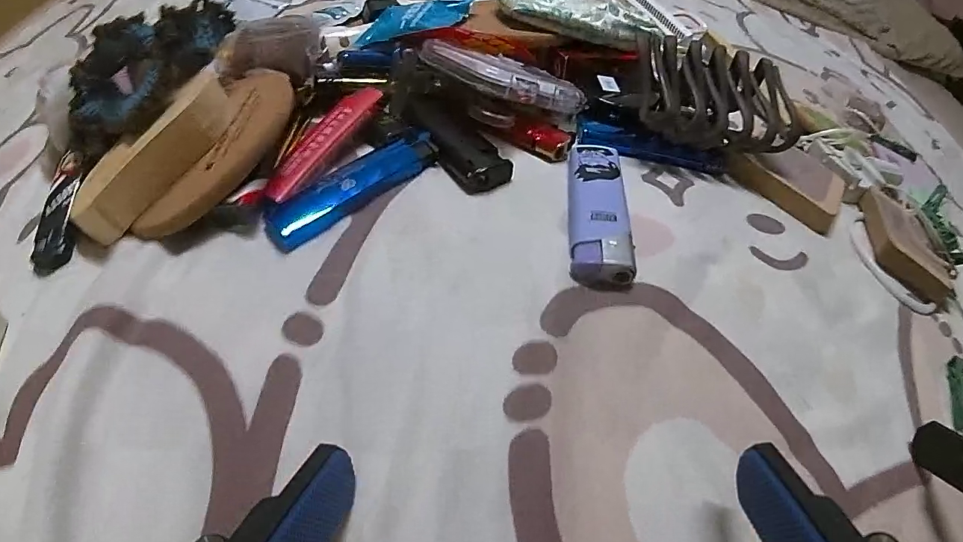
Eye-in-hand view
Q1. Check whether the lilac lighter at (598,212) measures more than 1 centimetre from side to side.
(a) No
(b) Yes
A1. (b) Yes

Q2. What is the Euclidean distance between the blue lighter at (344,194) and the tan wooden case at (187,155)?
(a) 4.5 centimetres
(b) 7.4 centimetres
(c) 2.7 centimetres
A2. (b) 7.4 centimetres

